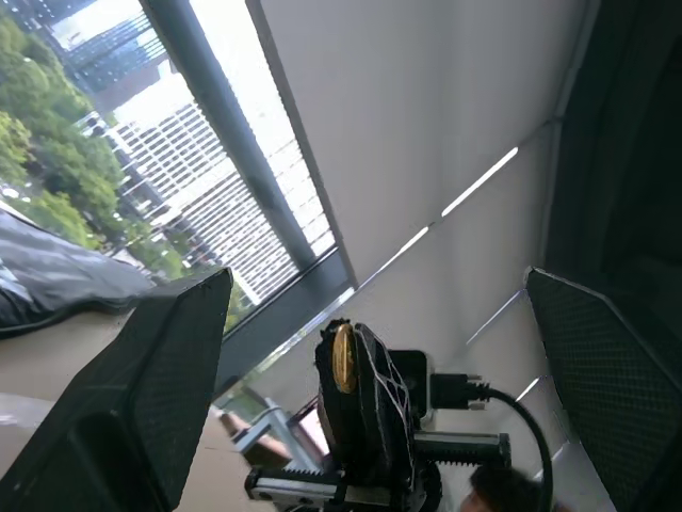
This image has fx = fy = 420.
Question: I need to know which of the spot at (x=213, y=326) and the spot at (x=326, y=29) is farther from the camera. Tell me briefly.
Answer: The spot at (x=326, y=29) is further away.

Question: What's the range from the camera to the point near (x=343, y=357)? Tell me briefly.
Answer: About 14.1 cm from the camera.

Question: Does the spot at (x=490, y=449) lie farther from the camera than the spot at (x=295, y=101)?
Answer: no

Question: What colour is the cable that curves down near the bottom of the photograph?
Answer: The cable is black.

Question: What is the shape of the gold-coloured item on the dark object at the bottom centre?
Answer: It appears as a narrow, elongated oval from this angle.

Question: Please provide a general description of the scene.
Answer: The photograph shows a tilted indoor view, with gripper jaws at the left and right edges and mechanical equipment with a cable near the bottom centre. A window at the upper left looks out onto trees and tall buildings. Pale panels span much of the background, and the top of a person's head is partly visible at the bottom.

